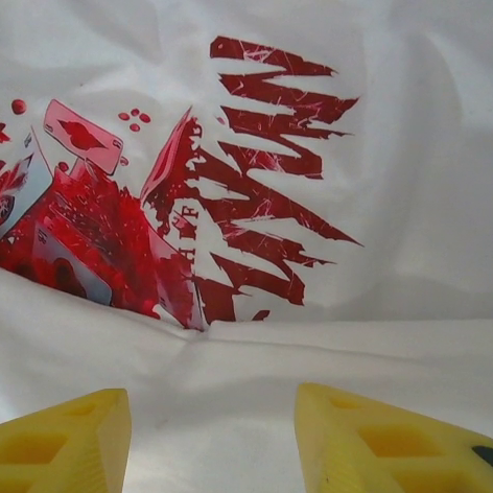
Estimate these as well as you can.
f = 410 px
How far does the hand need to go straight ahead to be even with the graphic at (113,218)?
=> around 0.123 m
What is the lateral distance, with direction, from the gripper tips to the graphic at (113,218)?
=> left by 0.048 m
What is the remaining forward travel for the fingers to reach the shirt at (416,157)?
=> around 0.077 m
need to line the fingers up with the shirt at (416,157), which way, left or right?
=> right
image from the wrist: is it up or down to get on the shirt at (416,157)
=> up
